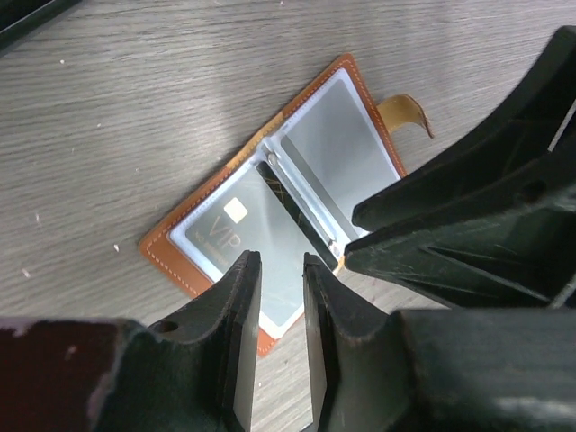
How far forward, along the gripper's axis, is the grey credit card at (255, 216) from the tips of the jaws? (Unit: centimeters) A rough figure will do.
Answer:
Close to 4 cm.
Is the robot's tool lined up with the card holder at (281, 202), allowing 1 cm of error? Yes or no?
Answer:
No.
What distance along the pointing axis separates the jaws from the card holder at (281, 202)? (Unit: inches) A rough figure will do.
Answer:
Around 2 in forward.
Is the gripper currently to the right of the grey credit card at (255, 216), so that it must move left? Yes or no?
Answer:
Yes.
